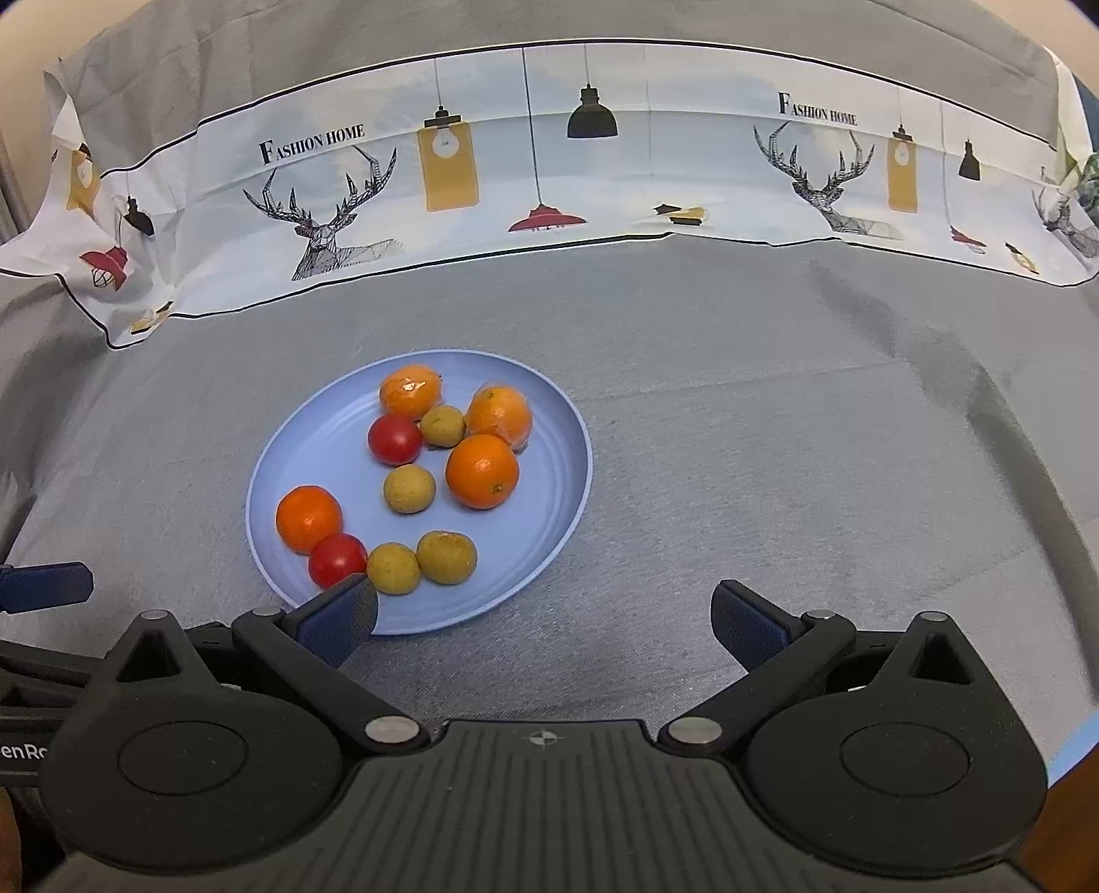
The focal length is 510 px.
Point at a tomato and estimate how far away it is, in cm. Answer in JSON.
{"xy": [337, 556], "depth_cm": 23.5}
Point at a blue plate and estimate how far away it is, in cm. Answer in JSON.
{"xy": [318, 444], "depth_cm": 31.0}
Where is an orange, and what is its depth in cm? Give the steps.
Pixel: (482, 466)
Edges: (462, 440), (501, 502)
Apparent span = √((501 - 462)² + (502 - 440)²) = 73 px
True span ≈ 3.8 cm
Distance = focal length × true span / apparent span = 510 × 3.8 / 73 = 26.5 cm
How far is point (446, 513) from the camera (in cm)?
27.5
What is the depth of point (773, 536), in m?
0.257
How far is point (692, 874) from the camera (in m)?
0.035
